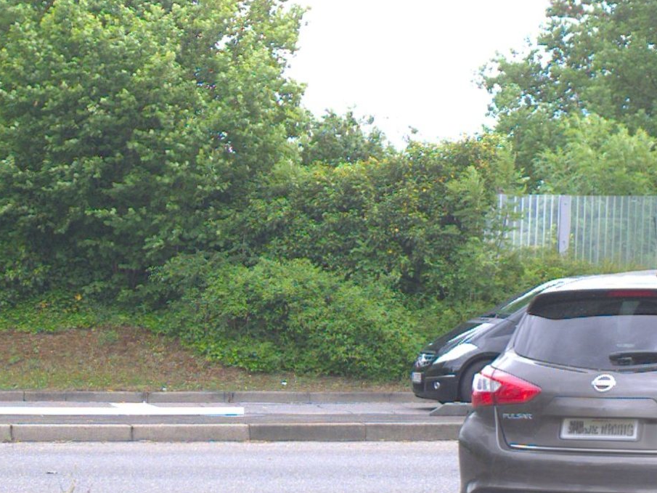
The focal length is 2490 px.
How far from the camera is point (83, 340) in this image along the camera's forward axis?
105 ft

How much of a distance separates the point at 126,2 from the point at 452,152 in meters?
4.73

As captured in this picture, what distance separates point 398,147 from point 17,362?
6.54 m

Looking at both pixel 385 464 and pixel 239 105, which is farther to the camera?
pixel 239 105

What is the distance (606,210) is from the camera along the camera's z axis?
35.3 m

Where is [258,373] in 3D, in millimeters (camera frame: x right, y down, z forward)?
(-889, 1593, 31380)

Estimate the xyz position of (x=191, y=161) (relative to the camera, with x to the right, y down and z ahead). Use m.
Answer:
(-1.77, -1.09, 32.02)

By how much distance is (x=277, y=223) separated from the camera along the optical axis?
3259 cm

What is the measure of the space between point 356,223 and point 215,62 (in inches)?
117

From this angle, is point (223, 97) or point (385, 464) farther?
point (223, 97)

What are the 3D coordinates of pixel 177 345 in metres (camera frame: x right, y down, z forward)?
(-1.94, 1.26, 31.88)

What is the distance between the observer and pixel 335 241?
3259cm

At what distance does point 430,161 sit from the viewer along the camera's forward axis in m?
32.7

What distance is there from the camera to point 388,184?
32.5 meters

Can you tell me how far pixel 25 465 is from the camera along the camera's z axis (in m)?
18.4

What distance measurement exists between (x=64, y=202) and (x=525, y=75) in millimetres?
40892

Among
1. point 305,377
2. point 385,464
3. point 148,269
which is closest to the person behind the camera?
point 385,464

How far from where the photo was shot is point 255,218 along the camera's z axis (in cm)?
3272

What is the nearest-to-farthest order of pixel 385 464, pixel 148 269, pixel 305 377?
pixel 385 464 < pixel 305 377 < pixel 148 269

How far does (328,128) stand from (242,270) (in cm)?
342

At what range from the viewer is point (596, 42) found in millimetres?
69555

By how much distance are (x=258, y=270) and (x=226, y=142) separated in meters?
1.72
